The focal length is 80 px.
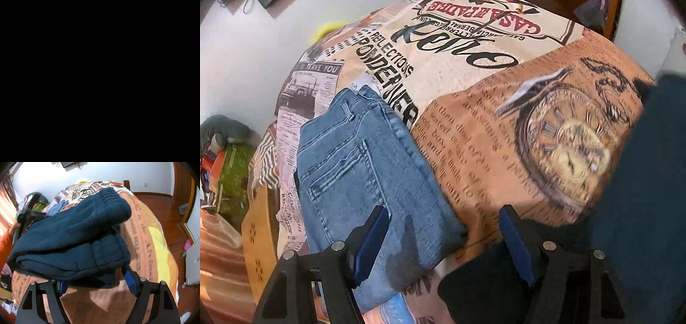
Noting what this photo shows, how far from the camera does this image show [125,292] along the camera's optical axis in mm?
105

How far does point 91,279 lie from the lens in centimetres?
11.8

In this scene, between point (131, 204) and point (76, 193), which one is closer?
point (131, 204)

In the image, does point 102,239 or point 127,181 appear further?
point 127,181

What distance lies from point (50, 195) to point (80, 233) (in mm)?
1820

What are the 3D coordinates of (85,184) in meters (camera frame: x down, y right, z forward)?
(-0.549, -0.106, 0.538)

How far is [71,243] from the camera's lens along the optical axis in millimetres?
87

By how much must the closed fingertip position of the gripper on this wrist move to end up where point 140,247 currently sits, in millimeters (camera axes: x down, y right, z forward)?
(-30, 88, 16)

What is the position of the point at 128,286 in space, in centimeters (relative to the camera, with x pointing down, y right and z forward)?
(5.1, 3.9, 8.1)

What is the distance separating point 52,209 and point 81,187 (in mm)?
305

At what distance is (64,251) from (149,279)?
0.15 meters

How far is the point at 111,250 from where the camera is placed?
0.276 feet

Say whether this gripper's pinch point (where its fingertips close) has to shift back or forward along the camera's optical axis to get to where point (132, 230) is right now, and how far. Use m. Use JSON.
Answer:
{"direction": "forward", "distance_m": 0.046}

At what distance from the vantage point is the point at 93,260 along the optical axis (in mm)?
83

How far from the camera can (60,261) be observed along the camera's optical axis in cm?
8.0

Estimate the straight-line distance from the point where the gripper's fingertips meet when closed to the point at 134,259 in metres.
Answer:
0.07

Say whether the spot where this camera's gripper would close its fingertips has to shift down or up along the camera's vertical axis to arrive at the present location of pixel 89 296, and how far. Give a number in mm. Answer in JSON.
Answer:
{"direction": "down", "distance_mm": 52}

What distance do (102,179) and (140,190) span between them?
79.9 cm

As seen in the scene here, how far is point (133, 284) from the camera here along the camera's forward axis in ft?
0.22

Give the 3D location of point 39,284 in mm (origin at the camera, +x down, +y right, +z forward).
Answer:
(45, -65, 61)

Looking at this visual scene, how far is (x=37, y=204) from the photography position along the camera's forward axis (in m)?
1.10

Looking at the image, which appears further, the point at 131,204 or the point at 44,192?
the point at 44,192

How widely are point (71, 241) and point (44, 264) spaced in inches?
1.83

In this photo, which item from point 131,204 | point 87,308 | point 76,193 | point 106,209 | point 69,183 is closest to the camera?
point 106,209

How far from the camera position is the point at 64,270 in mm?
78

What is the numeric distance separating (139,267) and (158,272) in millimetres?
49

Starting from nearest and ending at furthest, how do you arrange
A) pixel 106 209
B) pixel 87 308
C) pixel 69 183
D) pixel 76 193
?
pixel 106 209 → pixel 87 308 → pixel 76 193 → pixel 69 183
